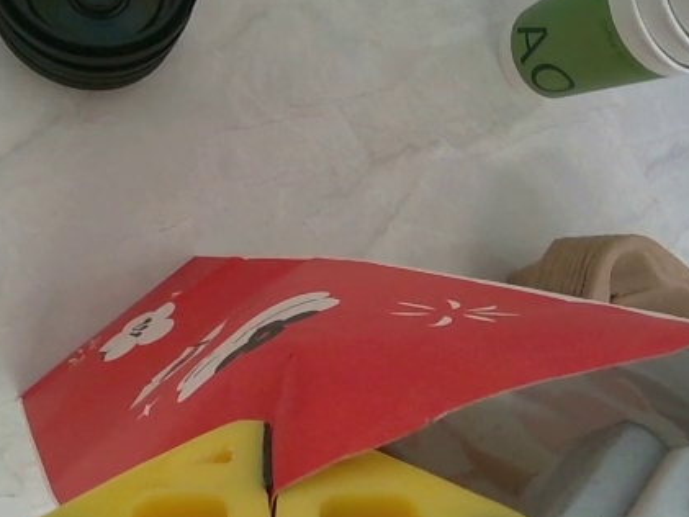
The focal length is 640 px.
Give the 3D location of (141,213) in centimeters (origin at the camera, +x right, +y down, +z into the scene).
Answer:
(-10.3, -2.3, 31.6)

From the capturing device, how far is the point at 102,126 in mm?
307

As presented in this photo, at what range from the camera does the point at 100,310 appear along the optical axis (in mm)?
305

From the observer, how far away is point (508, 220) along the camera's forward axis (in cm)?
44.5

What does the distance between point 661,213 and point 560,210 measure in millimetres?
111

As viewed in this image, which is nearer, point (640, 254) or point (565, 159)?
point (640, 254)

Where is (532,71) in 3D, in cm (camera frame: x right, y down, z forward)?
(12.3, -12.3, 43.1)

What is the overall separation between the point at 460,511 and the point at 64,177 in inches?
10.98

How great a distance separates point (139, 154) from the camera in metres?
0.317

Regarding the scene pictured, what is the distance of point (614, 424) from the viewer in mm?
152

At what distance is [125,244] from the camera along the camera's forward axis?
0.312m

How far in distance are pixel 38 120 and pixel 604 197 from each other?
1.298ft

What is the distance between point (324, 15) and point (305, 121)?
0.068 metres

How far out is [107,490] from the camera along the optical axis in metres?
0.069

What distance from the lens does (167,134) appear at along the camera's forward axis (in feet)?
1.065

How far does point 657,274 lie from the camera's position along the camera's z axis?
36.4 centimetres

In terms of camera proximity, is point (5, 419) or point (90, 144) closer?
point (5, 419)

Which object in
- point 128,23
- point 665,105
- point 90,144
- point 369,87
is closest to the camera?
point 128,23

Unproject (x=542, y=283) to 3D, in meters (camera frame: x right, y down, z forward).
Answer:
(0.112, 0.014, 0.385)

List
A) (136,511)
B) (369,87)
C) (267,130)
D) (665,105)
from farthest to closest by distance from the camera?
1. (665,105)
2. (369,87)
3. (267,130)
4. (136,511)

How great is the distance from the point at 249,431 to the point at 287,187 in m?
0.281

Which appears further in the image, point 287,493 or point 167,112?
point 167,112

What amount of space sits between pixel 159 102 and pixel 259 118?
57 mm
